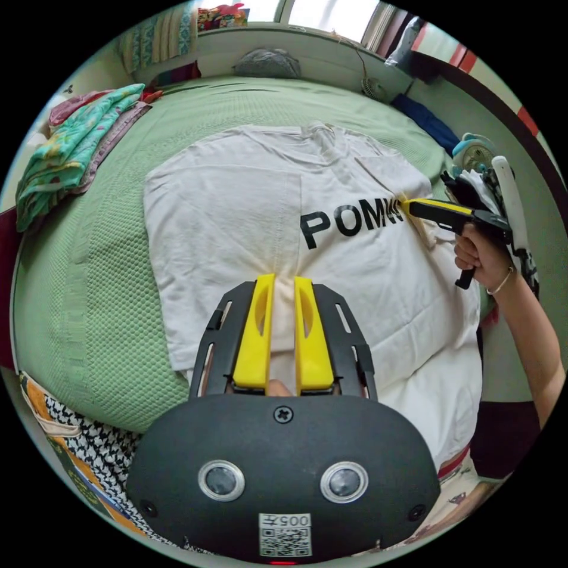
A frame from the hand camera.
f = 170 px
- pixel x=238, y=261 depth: 18.1 cm
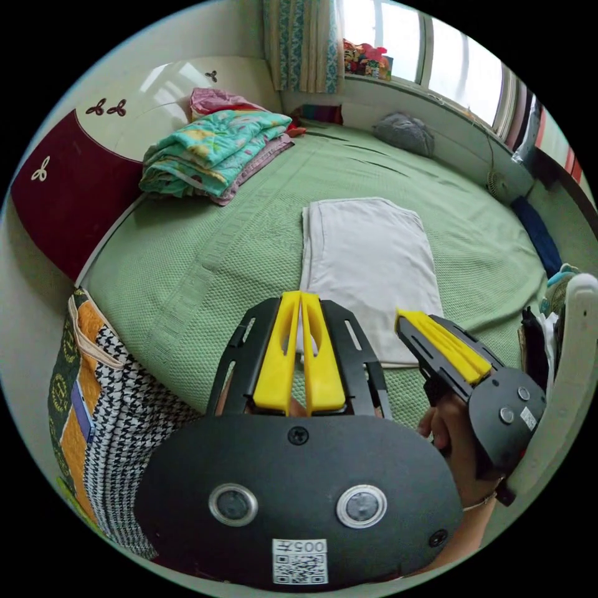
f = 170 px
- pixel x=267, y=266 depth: 34.3 cm
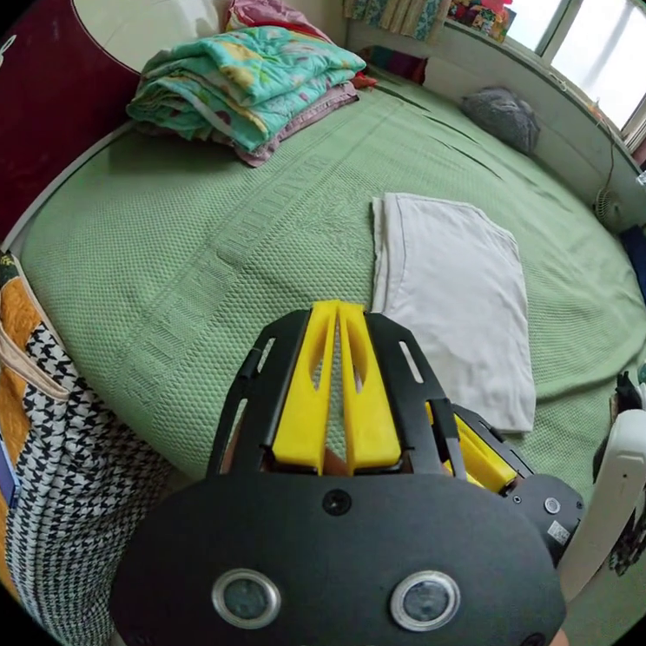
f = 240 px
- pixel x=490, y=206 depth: 47.9 cm
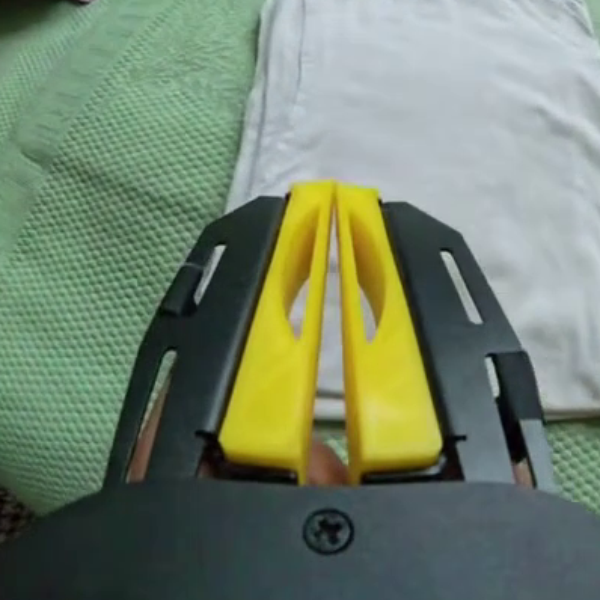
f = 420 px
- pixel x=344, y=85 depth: 29.8 cm
